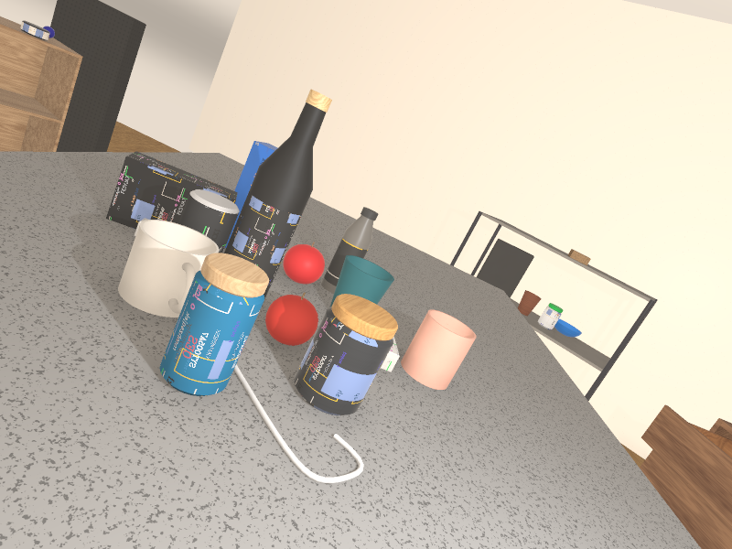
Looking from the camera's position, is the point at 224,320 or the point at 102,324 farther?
the point at 102,324

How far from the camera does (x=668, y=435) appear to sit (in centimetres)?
131.5

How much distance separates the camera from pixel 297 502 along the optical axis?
37.9 cm

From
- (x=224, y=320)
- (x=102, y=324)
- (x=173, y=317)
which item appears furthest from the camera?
(x=173, y=317)

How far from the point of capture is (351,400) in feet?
1.669

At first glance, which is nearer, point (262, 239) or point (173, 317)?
point (173, 317)

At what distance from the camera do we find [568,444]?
73.3 cm

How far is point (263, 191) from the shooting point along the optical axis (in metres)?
0.600

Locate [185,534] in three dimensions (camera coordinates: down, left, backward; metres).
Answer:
(0.171, 0.119, -0.311)

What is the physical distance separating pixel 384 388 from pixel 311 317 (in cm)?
13.9

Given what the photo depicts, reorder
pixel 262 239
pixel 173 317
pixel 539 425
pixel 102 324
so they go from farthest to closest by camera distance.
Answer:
pixel 539 425
pixel 262 239
pixel 173 317
pixel 102 324

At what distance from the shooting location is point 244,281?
0.409m

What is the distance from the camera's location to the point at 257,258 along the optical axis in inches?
24.50

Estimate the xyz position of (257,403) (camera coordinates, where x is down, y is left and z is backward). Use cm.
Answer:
(12.7, 10.7, -46.6)

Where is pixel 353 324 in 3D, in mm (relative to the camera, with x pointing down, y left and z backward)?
(51, 13, -483)

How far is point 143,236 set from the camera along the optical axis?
1.704 feet

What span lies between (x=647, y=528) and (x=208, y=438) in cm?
56.2

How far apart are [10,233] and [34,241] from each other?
0.025 metres

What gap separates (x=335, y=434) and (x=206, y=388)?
0.444ft

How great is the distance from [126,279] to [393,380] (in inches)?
14.32

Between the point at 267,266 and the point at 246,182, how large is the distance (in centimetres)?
23.9

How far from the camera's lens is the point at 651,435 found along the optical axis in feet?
4.460

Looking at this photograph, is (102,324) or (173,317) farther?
(173,317)
